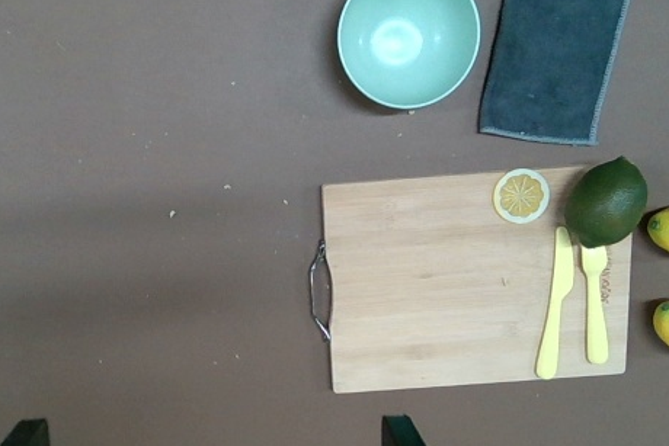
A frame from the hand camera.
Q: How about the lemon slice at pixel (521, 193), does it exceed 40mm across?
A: Yep.
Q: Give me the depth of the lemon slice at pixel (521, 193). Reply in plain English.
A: The z-distance from the camera to the lemon slice at pixel (521, 193) is 58.5cm.
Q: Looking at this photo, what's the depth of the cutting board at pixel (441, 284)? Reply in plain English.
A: Relative to the camera, the cutting board at pixel (441, 284) sits at a depth of 60.6cm.
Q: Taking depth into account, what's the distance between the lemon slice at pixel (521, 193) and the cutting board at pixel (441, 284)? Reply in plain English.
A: The vector from the lemon slice at pixel (521, 193) to the cutting board at pixel (441, 284) has a length of 12.5cm.
